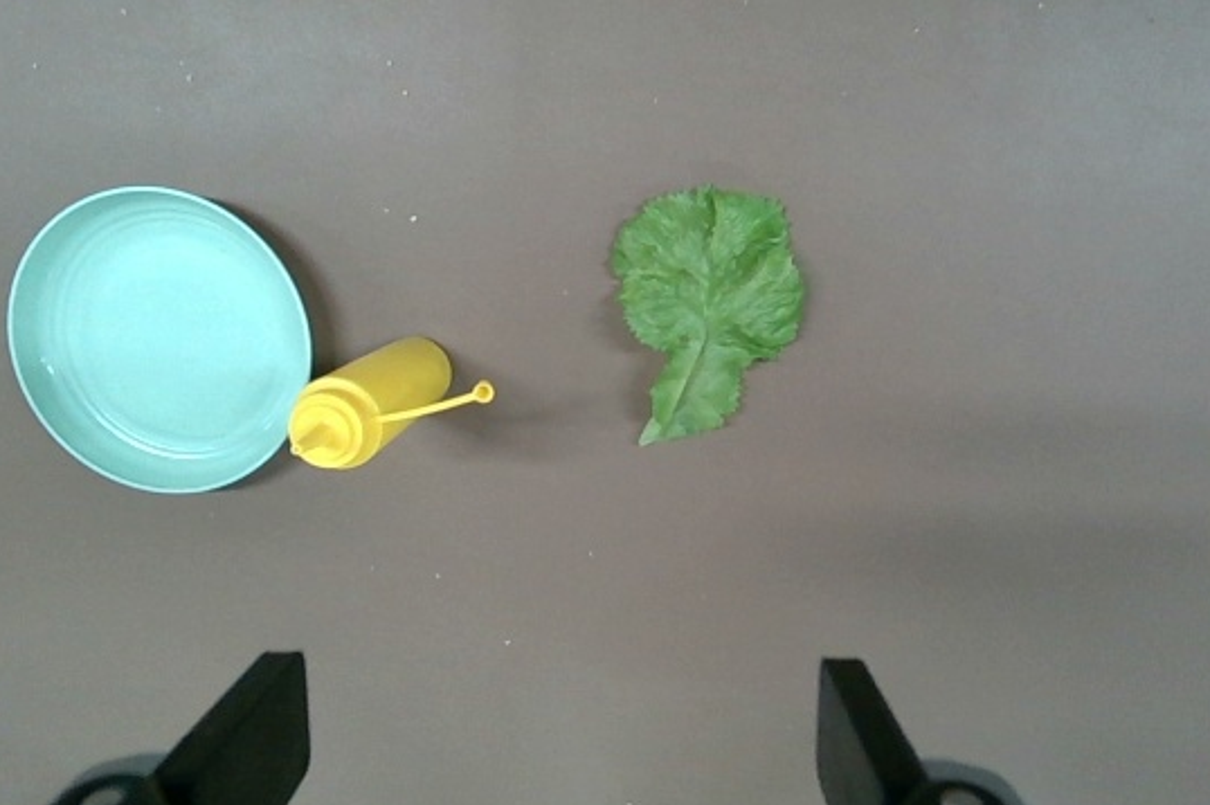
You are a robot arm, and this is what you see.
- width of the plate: 20 centimetres
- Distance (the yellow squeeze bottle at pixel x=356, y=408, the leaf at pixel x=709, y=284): 23 centimetres
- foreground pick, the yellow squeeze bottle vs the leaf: the yellow squeeze bottle
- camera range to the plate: 57 centimetres
